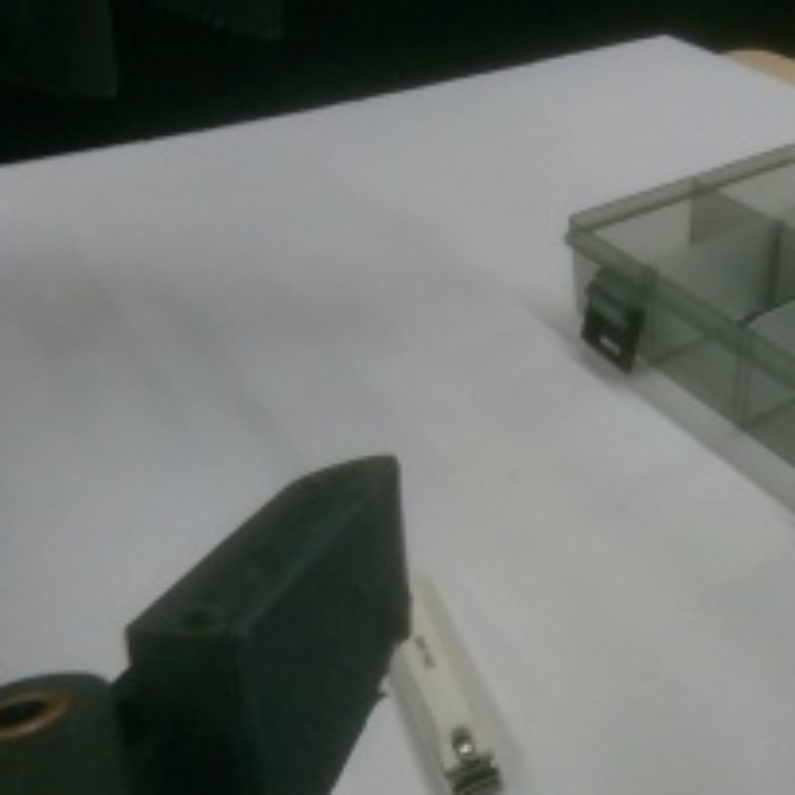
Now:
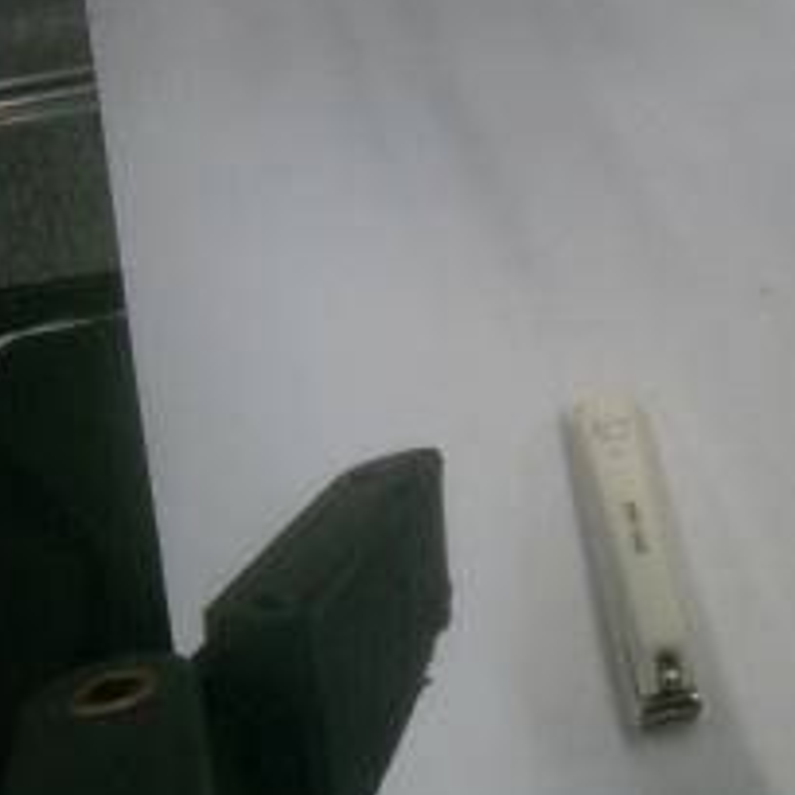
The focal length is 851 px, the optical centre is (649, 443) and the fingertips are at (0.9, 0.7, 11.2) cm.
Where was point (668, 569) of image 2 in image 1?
[454, 675]
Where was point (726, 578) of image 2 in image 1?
[511, 680]
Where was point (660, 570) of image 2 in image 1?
[447, 677]
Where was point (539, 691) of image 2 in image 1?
out of view
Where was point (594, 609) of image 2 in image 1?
[406, 729]
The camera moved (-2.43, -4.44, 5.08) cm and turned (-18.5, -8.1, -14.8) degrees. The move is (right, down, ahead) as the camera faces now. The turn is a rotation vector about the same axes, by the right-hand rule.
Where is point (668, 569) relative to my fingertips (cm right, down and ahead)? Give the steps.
In image 1: (454, 675)
Lens distortion: small
Without the rotation = (454, 675) rotated by (18.5, 8.1, 14.8) degrees = (565, 356)
Disparity in y = 356 - 569 = -213 px
Pixels from centre = 356 - 443 = -87 px
Depth = (focal length * move down - pixels from centre * move ahead) / disparity = (851 * (-4.44) - (-87) * 5.08) / (-213) = (-3778.44 - (-441.96)) / (-213) = -3336.48 / (-213) = 15.7 cm
Right of the camera = (x - centre x) * depth / focal length = (668 - 649) * 15.7 / 851 = 0.4 cm
Down from the camera = (y - centre y) * depth / focal length = (569 - 443) * 15.7 / 851 = 2.3 cm
Offset = (right, down, depth) - fingertips = (0.4, 2.3, 15.7) - (0.9, 0.7, 11.2) = (-0.5, 1.6, 4.5) cm
Would the fingertips close on that exact spot? no
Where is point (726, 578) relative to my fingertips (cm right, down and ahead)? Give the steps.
In image 1: (511, 680)
Lens distortion: small
Without the rotation = (511, 680) rotated by (18.5, 8.1, 14.8) degrees = (616, 375)
Disparity in y = 375 - 578 = -203 px
Pixels from centre = 375 - 443 = -68 px
Depth = (focal length * move down - pixels from centre * move ahead) / disparity = (851 * (-4.44) - (-68) * 5.08) / (-203) = (-3778.44 - (-345.44)) / (-203) = -3433 / (-203) = 16.9 cm
Right of the camera = (x - centre x) * depth / focal length = (726 - 649) * 16.9 / 851 = 1.5 cm
Down from the camera = (y - centre y) * depth / focal length = (578 - 443) * 16.9 / 851 = 2.7 cm
Offset = (right, down, depth) - fingertips = (1.5, 2.7, 16.9) - (0.9, 0.7, 11.2) = (0.6, 2.0, 5.7) cm
Would the fingertips close on that exact spot? no
